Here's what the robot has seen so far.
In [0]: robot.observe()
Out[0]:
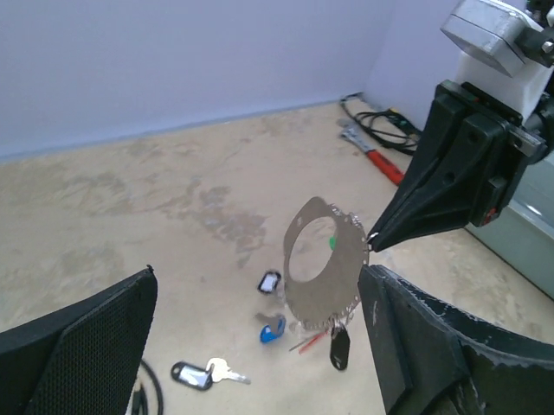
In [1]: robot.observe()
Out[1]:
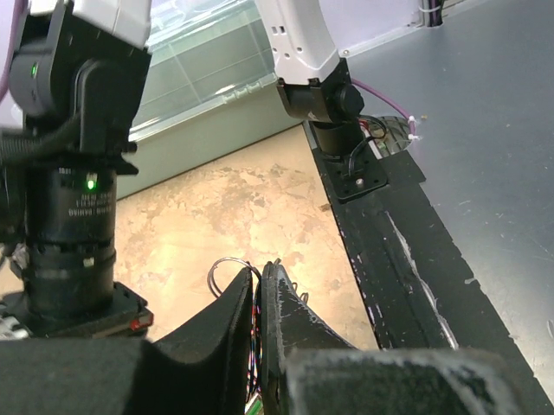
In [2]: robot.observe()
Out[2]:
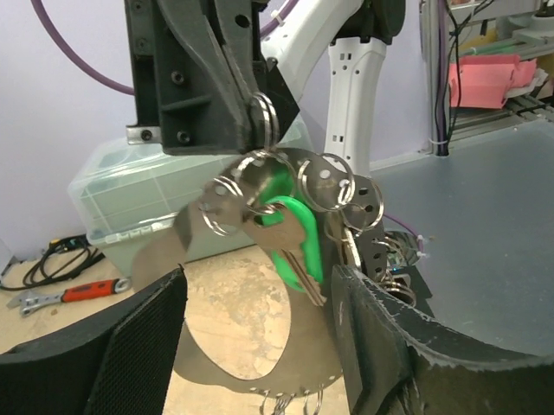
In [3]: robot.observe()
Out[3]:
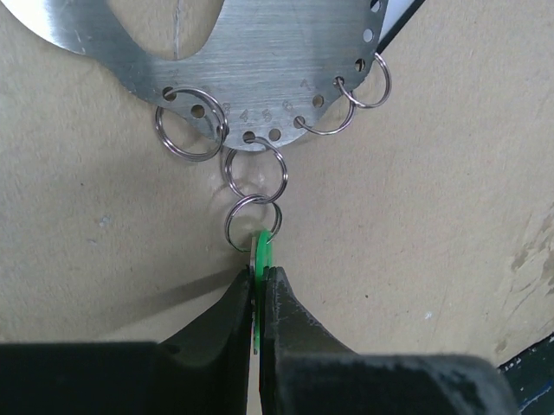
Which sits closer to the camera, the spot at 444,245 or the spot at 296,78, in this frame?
The closer one is the spot at 296,78.
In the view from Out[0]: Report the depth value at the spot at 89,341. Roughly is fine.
I'd say 9 cm.
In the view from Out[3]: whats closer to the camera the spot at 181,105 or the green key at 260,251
Pretty sure it's the spot at 181,105.
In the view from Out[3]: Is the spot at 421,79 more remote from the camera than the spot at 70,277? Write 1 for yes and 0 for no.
1
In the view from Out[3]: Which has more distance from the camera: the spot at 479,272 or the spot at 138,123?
I think the spot at 479,272.
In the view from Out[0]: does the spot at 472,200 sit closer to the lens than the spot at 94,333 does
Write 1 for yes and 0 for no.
0
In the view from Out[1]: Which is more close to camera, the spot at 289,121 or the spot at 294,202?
Should be the spot at 294,202.
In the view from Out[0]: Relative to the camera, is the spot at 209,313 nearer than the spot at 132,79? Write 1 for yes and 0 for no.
1
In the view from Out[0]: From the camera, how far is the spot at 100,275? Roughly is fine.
Depth: 48 cm.
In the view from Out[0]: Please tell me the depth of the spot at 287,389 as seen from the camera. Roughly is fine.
Maybe 43 cm.
